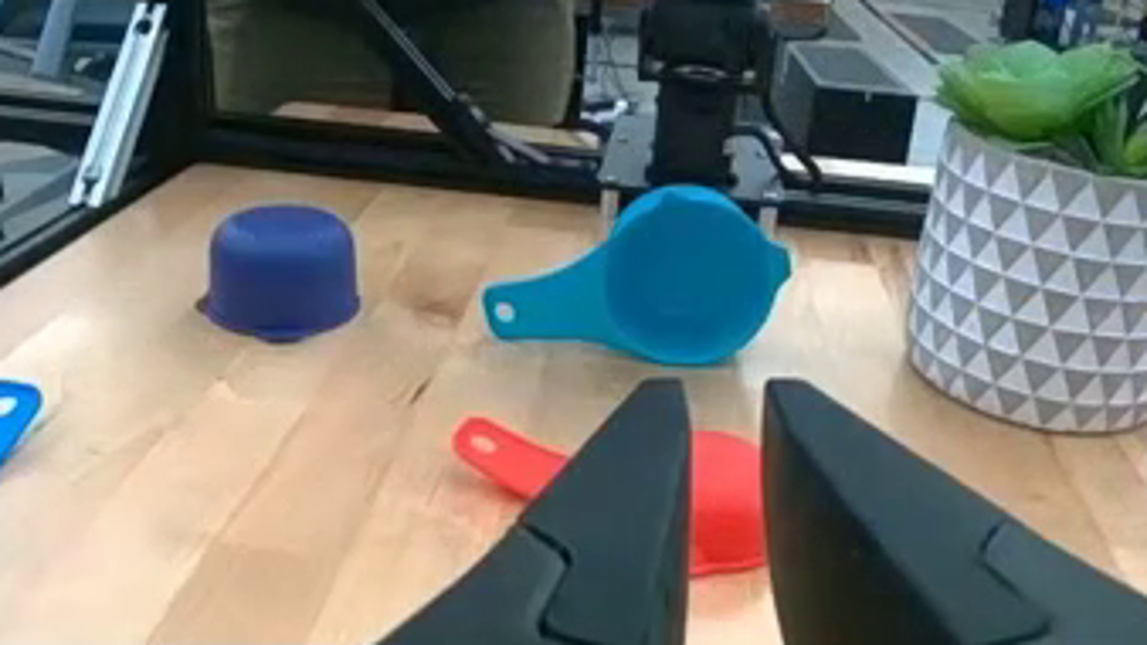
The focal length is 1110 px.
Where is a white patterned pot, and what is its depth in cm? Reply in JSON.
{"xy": [1060, 273], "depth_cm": 48.9}
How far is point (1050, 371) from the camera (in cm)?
50.4
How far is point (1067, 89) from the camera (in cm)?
49.7
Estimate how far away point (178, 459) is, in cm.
42.9
